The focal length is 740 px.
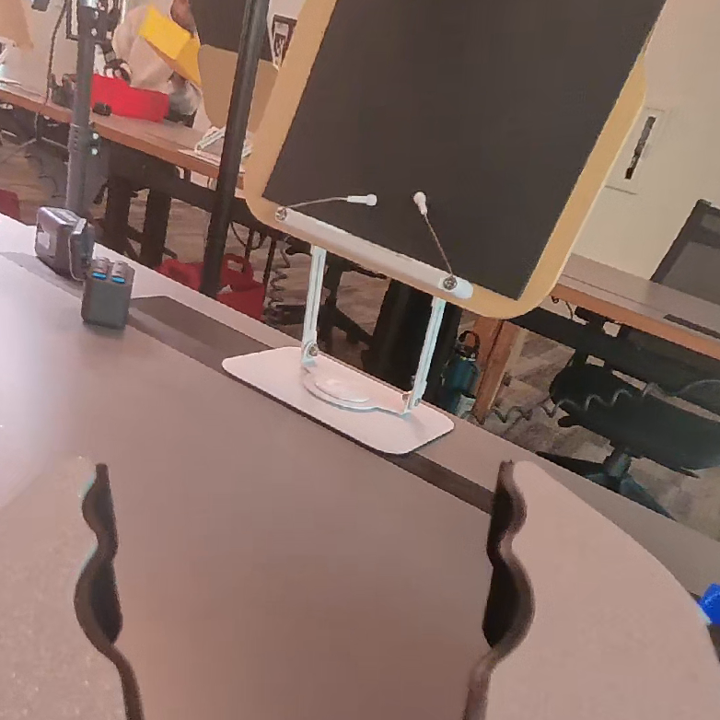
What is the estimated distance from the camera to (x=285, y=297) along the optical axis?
3.700m

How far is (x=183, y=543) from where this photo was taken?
1.530 feet

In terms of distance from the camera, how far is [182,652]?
1.219 ft

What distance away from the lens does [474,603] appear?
19.84 inches

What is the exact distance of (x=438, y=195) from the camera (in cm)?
71.3

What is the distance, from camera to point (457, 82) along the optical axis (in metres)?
0.723

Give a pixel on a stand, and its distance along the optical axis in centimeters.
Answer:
[338,394], 78.5 centimeters

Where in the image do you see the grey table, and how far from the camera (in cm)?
[283,632], 41.2 cm

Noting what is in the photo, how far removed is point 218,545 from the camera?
47.8 centimetres
